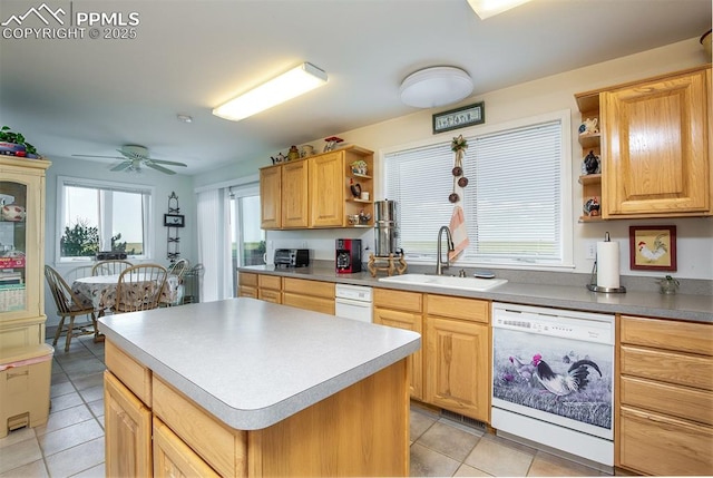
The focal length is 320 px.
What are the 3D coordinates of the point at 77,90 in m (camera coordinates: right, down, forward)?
(-2.15, -1.14, 2.49)

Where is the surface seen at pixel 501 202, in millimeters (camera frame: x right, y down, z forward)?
(1161, -293, 2584)

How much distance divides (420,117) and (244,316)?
2417mm

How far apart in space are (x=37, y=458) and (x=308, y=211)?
262 centimetres

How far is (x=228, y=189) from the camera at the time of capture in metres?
5.20

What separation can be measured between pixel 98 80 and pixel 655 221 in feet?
12.6

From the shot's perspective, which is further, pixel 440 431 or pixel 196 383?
pixel 440 431

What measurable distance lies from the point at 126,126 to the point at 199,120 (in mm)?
800

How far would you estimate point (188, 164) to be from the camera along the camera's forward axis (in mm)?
5008

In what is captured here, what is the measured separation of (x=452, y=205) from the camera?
2.84m

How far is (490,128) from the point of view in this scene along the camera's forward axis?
259 centimetres

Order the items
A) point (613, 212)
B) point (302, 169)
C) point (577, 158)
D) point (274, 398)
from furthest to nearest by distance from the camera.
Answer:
1. point (302, 169)
2. point (577, 158)
3. point (613, 212)
4. point (274, 398)

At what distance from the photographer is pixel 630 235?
2.04 m

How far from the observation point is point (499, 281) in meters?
2.44

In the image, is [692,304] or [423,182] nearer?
[692,304]

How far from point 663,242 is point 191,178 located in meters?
6.30

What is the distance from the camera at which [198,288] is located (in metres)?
5.52

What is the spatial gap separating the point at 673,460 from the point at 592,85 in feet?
7.13

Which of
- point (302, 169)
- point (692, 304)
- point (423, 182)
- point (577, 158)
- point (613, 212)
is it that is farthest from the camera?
point (302, 169)

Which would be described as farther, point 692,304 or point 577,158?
point 577,158

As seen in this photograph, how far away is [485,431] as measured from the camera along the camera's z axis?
81.5 inches

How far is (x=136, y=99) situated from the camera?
268cm

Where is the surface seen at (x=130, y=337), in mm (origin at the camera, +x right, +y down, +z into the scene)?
(-787, 342, 1130)
